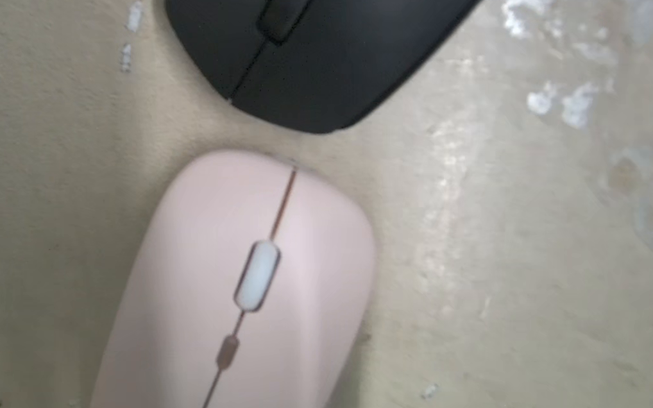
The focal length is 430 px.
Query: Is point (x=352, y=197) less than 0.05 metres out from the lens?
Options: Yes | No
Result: No
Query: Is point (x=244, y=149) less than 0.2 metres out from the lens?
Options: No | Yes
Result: Yes
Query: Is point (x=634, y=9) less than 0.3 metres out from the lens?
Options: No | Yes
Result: Yes
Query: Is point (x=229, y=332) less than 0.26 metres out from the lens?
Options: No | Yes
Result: Yes
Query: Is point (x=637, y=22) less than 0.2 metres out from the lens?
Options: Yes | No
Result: Yes
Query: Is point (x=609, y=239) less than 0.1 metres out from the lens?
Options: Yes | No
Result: No
